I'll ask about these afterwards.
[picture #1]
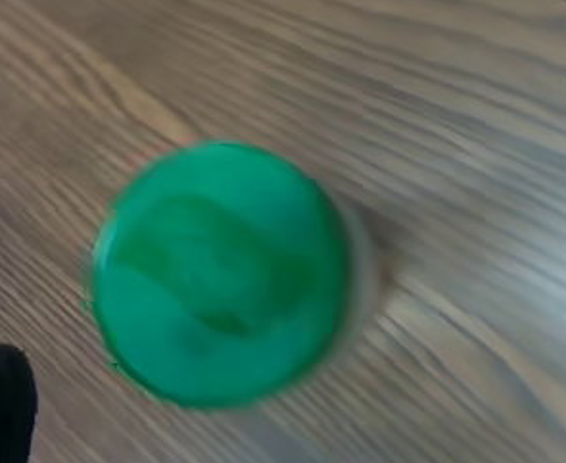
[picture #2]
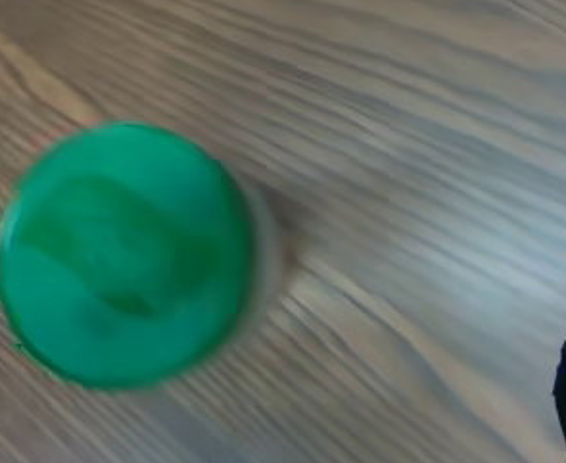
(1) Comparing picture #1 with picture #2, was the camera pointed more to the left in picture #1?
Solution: Yes
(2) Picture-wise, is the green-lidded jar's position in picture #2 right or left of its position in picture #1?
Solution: Left
